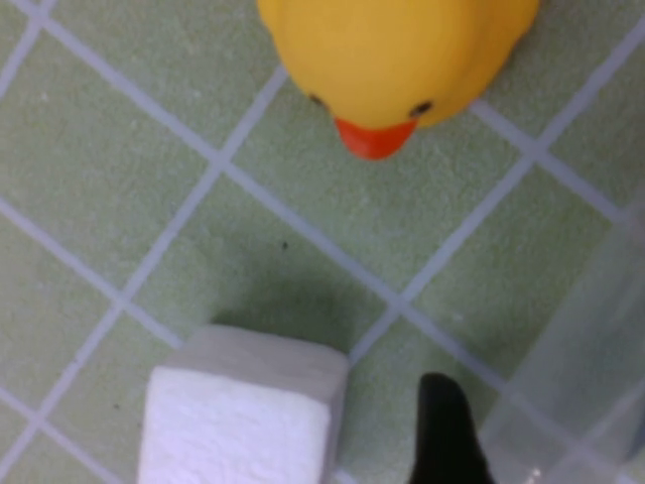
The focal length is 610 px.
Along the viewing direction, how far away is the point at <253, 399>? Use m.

0.111 metres.

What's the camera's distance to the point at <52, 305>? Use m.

0.145 metres.

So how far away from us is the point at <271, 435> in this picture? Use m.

0.111 metres.

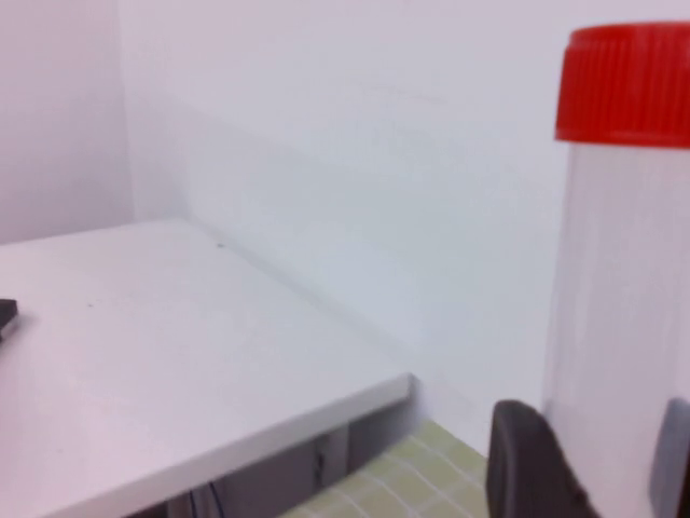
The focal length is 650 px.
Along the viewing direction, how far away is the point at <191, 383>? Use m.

0.624 metres.

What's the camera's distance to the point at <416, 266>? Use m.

0.643 metres.

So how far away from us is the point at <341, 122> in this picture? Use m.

0.681 metres.

